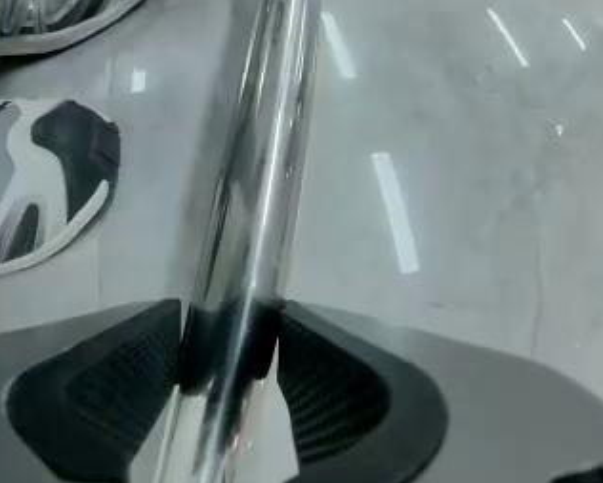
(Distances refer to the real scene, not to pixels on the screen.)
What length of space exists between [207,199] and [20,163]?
0.345 feet

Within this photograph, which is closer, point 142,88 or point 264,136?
point 264,136

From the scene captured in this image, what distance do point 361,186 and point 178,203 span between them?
10.9 centimetres

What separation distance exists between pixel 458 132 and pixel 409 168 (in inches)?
2.03

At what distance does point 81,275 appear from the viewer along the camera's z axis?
0.142 meters

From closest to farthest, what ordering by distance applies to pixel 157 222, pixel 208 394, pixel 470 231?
1. pixel 208 394
2. pixel 157 222
3. pixel 470 231

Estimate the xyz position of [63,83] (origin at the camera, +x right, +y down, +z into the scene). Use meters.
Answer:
(-0.185, -0.117, 0.152)

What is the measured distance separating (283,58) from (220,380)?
12.1 centimetres

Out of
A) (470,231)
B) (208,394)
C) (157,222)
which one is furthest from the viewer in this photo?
(470,231)

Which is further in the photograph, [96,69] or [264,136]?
[96,69]

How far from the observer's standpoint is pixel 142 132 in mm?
158

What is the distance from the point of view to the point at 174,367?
0.316 ft

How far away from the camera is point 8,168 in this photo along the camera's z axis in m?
0.094

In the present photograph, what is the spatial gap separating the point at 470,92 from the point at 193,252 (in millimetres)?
226

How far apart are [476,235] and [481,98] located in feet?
0.349

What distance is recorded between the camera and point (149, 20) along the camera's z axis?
0.168 meters

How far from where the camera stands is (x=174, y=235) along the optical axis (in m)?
0.155

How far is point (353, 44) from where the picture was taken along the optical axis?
0.186 meters

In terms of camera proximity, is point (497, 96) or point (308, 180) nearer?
point (308, 180)

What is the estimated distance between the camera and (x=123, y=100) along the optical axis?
15.8 cm

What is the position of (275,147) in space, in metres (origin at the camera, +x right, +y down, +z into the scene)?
(-0.008, -0.033, 0.099)

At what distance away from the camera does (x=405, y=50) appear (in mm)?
191

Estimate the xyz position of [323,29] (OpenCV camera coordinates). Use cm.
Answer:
(2.5, -15.9, 18.5)
